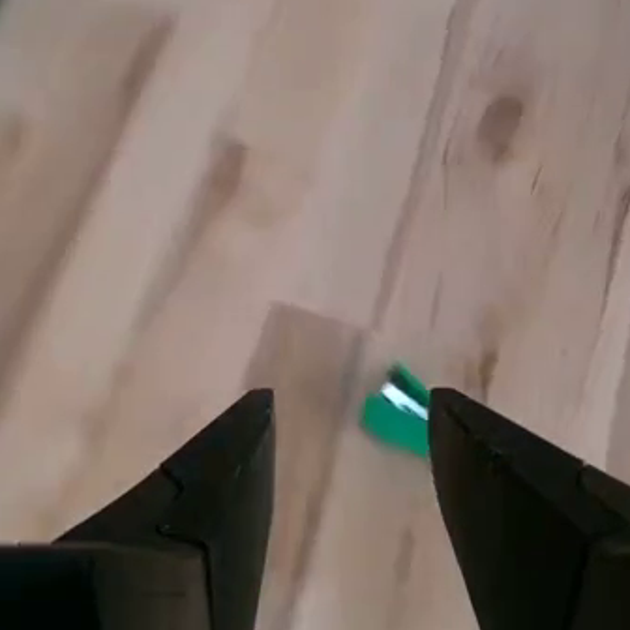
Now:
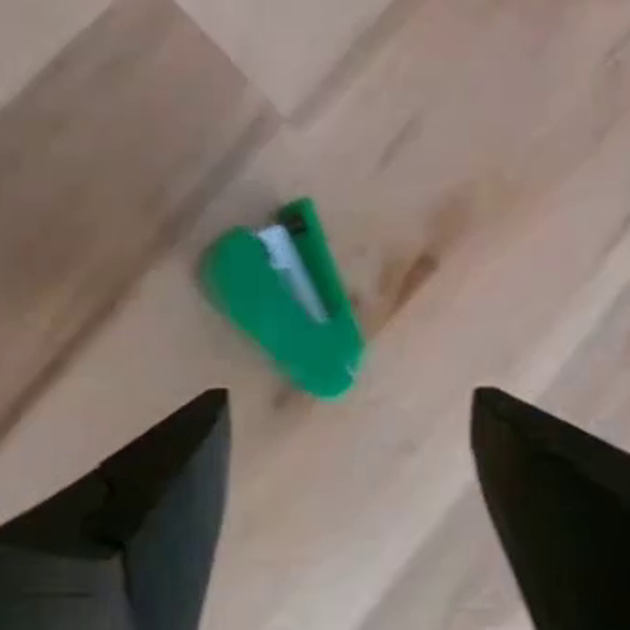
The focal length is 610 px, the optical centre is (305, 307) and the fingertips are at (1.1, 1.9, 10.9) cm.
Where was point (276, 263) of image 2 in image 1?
[397, 403]
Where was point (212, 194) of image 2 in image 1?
[351, 385]
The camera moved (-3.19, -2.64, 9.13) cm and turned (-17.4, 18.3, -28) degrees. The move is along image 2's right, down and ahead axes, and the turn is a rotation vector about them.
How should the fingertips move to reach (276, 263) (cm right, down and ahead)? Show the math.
Match in image 1: (397, 403)
Lens distortion: small
Without the rotation = (397, 403) rotated by (17.4, -18.3, 28) degrees = (196, 207)
Shift in x = 196 - 276 = -80 px
Pixels from centre = 196 - 305 = -109 px
Depth = (focal length · move right - pixels from centre · move ahead) / shift = (610 · (-3.19) - (-109) · 9.13) / (-80) = (-1945.9 - (-995.17)) / (-80) = -950.73 / (-80) = 11.9 cm
Right of the camera = (x - centre x) · depth / focal length = (276 - 305) · 11.9 / 610 = -0.6 cm
Down from the camera = (y - centre y) · depth / focal length = (263 - 307) · 11.9 / 610 = -0.9 cm
From the fingertips = (right, down, depth) - fingertips = (-0.6, -0.9, 11.9) - (1.1, 1.9, 10.9) = (-1.7, -2.8, 1.0) cm
Between the fingers? no
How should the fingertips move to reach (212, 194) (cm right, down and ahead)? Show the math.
Match in image 1: (351, 385)
Lens distortion: small
Without the rotation = (351, 385) rotated by (17.4, -18.3, 28) degrees = (161, 168)
Shift in x = 161 - 212 = -51 px
Pixels from centre = 161 - 305 = -144 px
Depth = (focal length · move right - pixels from centre · move ahead) / shift = (610 · (-3.19) - (-144) · 9.13) / (-51) = (-1945.9 - (-1314.72)) / (-51) = -631.18 / (-51) = 12.4 cm
Right of the camera = (x - centre x) · depth / focal length = (212 - 305) · 12.4 / 610 = -1.9 cm
Down from the camera = (y - centre y) · depth / focal length = (194 - 307) · 12.4 / 610 = -2.3 cm
From the fingertips = (right, down, depth) - fingertips = (-1.9, -2.3, 12.4) - (1.1, 1.9, 10.9) = (-3.0, -4.2, 1.5) cm
Between the fingers? no
